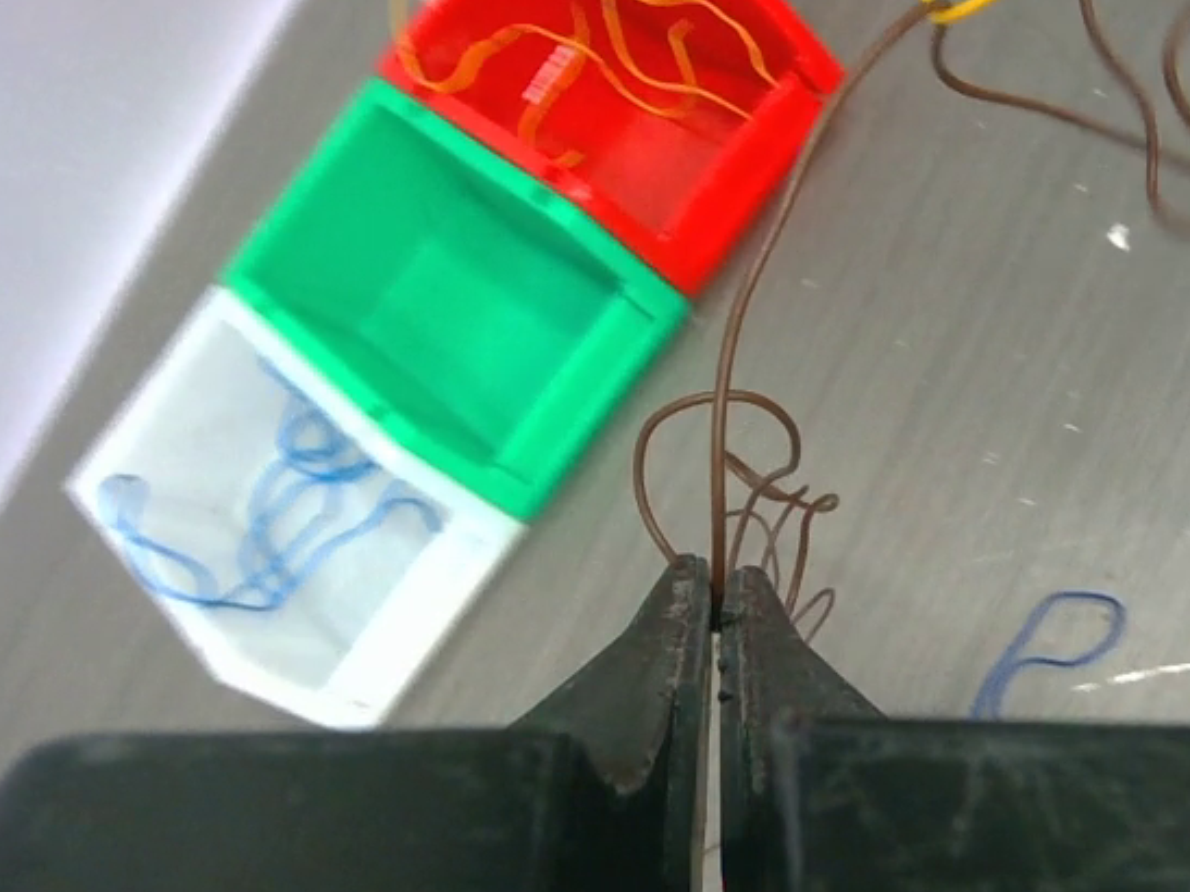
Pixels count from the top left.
For this image, determine the depth of the white bin at pixel <216, 464>. Report lengths in mm.
479 millimetres
The red bin at pixel <671, 159> is how far from the camera in mm?
463 millimetres
Can you estimate how wide the white bin at pixel <216, 464> actually is in mm?
120 millimetres
